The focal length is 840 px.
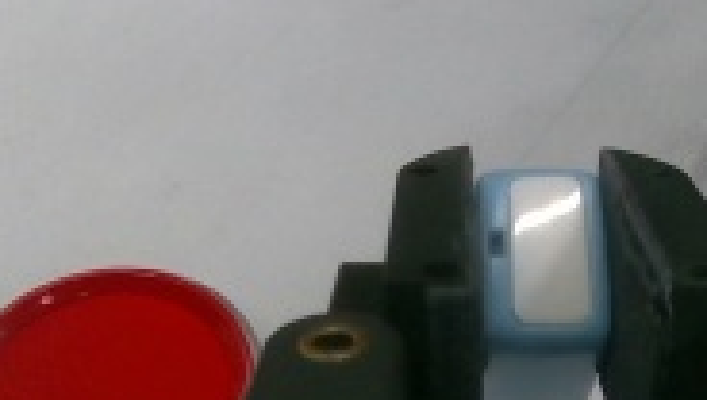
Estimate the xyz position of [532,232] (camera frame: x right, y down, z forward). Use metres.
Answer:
(0.023, 0.004, 0.105)

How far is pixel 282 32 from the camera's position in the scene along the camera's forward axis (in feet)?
1.111

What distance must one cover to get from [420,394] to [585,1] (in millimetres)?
309

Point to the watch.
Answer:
[539,271]

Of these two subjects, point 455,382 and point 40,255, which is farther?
point 40,255

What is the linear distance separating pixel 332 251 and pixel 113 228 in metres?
0.067

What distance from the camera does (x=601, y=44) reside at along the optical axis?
1.119 feet

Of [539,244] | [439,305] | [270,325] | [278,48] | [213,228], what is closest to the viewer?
[439,305]

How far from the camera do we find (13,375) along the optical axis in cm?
22.1

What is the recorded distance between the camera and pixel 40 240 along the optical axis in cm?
26.7

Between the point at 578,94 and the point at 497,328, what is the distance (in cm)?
23.8

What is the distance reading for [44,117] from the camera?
30.4 centimetres

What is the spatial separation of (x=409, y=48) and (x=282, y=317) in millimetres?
135

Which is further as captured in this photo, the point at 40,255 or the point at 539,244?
the point at 40,255

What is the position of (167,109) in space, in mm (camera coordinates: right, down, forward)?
(-63, -30, 307)

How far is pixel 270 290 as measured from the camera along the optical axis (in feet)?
0.836

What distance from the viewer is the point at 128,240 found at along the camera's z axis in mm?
267

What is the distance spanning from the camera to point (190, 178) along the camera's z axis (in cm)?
28.5
